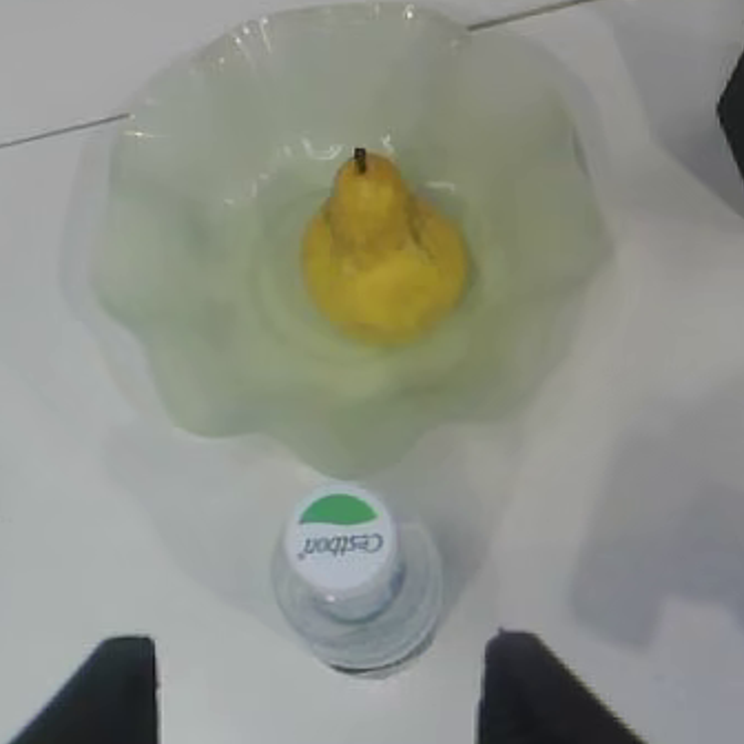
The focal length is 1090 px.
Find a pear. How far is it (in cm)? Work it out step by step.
Location: (379, 264)
Opposite edges: (324, 206), (442, 319)
Span in the image = sqrt((442 - 324)^2 + (319 - 206)^2) = 163 px
True span ≈ 7.2 cm
Distance from the camera = focal length * true span / span in the image = 1090 * 7.2 / 163 = 48.1 cm
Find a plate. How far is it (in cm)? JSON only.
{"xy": [182, 308], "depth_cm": 49.1}
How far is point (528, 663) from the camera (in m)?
0.110
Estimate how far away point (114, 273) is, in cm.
47.5
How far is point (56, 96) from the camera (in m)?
0.565
